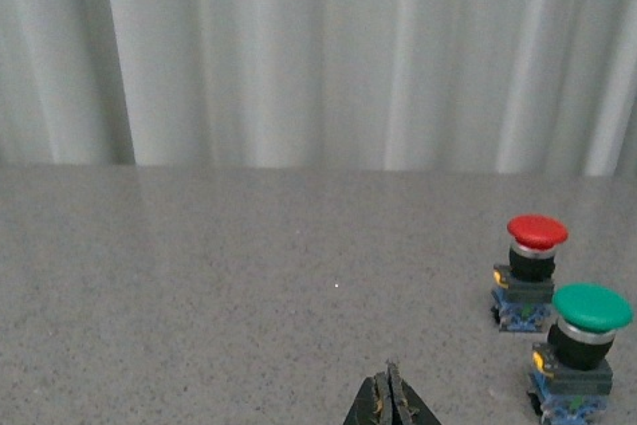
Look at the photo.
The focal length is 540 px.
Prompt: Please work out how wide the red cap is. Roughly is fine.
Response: 36 millimetres

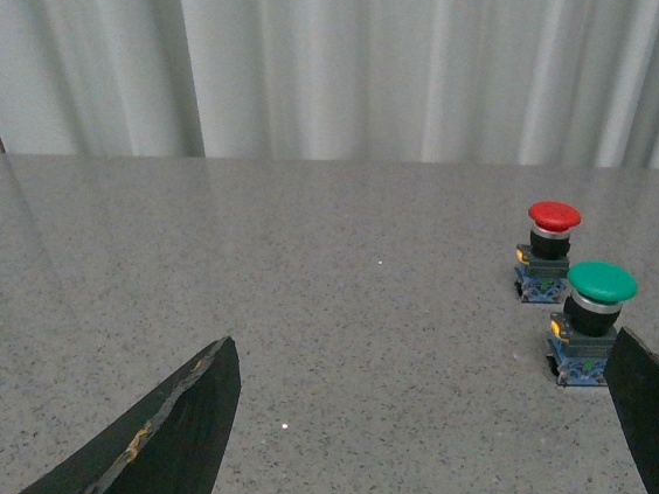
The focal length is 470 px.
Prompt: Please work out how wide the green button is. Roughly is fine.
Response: 35 millimetres

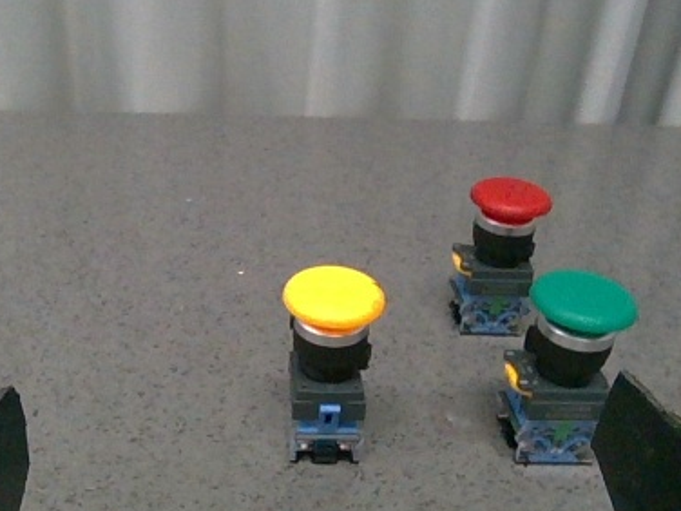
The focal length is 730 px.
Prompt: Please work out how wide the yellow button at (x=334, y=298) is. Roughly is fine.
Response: 38 millimetres

